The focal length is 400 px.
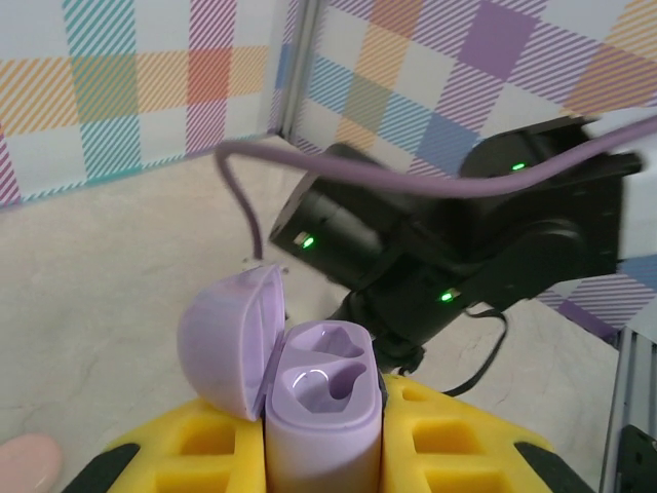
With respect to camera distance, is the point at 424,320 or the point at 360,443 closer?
the point at 360,443

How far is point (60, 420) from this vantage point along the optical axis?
13.21 inches

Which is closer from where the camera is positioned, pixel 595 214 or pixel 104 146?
pixel 595 214

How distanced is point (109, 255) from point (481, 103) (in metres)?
0.594

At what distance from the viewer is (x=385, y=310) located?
24.2 centimetres

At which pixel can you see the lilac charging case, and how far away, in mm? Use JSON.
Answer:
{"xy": [320, 426], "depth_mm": 62}

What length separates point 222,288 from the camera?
7.4 cm

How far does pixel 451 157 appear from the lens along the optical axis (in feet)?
2.347

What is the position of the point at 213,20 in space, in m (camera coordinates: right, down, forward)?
(-0.170, -0.353, 0.619)

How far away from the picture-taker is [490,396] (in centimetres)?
46.7

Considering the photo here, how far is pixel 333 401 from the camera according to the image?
0.075 metres

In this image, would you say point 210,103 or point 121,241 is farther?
point 210,103

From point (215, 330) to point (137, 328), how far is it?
0.404 meters

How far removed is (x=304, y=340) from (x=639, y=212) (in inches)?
6.67

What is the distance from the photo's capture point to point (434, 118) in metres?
0.706

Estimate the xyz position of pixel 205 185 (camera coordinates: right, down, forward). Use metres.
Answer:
(-0.187, -0.100, 0.643)

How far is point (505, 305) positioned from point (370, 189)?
91mm

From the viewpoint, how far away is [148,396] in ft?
1.210
